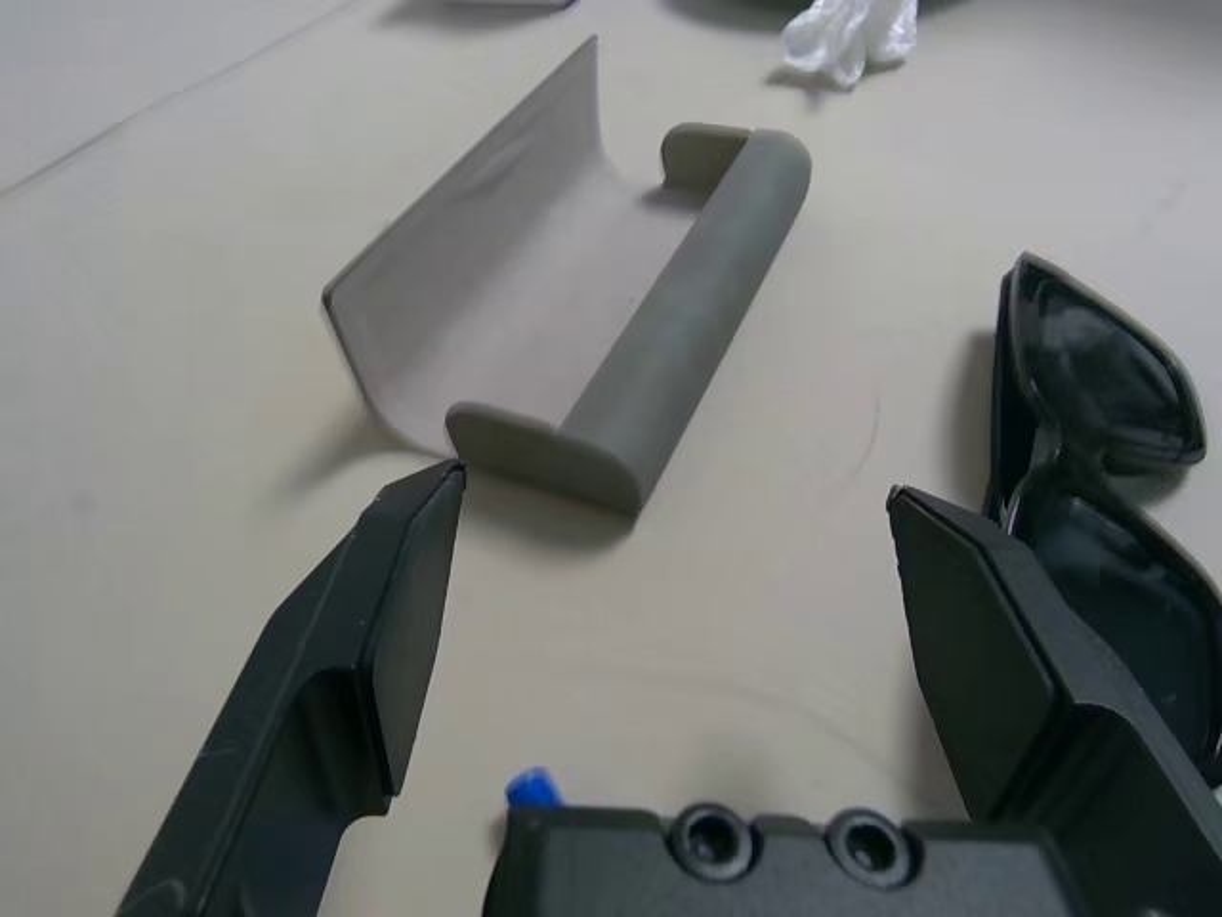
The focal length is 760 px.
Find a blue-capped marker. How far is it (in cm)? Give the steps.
Position in the image: (531, 791)
Opposite edges: (506, 788), (556, 788)
Size in the image = 556 - 506 = 50 px
True size: about 1.0 cm
Depth = focal length * true size / size in the image = 760 * 1.0 / 50 = 15.2 cm
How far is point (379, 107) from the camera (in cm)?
39.8
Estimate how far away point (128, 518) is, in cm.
22.8
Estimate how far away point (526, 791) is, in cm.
14.6
